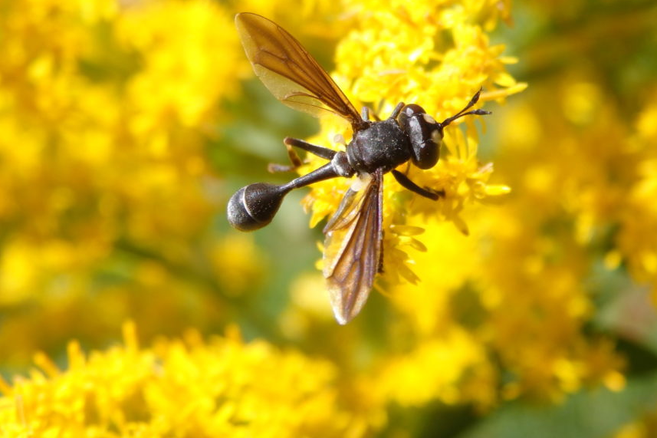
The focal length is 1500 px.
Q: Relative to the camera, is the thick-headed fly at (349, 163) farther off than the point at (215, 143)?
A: Nope
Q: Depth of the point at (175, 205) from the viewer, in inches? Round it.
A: 5 inches
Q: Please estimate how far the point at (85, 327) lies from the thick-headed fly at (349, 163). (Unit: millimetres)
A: 43 millimetres
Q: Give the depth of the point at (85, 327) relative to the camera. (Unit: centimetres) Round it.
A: 12 centimetres
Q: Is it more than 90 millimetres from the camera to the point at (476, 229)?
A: Yep
